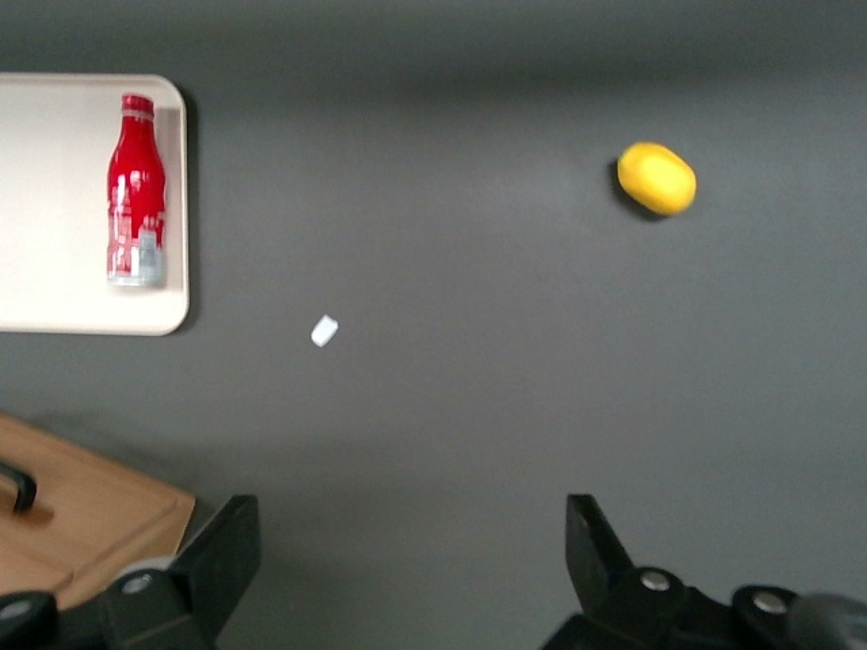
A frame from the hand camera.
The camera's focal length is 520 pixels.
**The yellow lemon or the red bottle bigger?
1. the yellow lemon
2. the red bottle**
2.

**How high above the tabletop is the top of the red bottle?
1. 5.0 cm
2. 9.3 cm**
1.

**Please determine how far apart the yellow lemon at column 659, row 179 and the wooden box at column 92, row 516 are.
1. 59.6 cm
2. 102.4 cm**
1.

